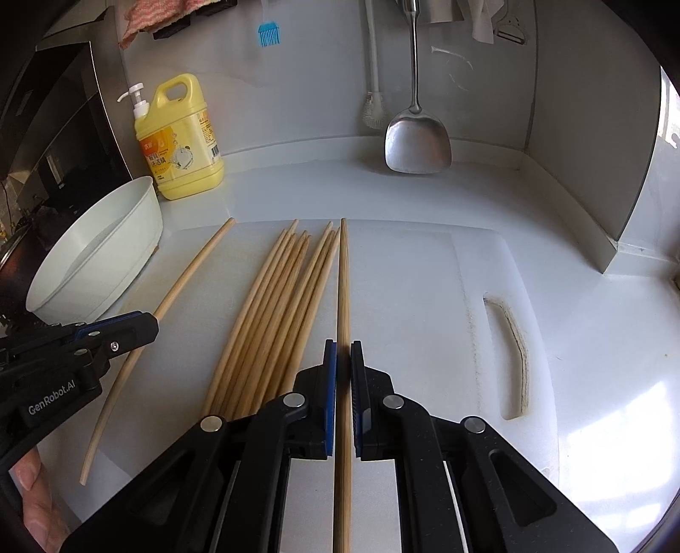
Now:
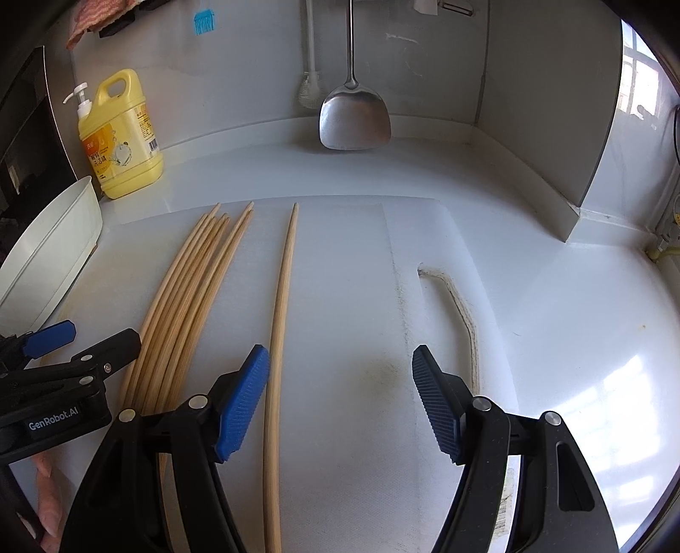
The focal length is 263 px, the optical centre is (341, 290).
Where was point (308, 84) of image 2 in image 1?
[372, 105]
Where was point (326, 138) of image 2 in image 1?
[392, 160]
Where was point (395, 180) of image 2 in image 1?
[458, 208]
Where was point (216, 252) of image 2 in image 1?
[302, 269]
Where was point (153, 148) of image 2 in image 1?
[215, 154]
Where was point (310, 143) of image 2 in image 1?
[374, 163]
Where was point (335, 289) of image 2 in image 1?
[416, 313]
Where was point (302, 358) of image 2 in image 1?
[391, 372]
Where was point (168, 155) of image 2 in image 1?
[229, 162]
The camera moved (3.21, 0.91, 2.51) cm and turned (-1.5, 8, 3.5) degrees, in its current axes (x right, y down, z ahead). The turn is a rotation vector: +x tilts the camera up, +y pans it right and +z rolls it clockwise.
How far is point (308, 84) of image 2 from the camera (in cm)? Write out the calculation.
Match in image 1: (372, 105)
Lens distortion: too large to triangulate
Depth by eye ≈ 29.6 cm
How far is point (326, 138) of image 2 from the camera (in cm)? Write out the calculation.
Match in image 1: (392, 160)
Lens distortion: too large to triangulate
Depth by eye ≈ 30.4 cm
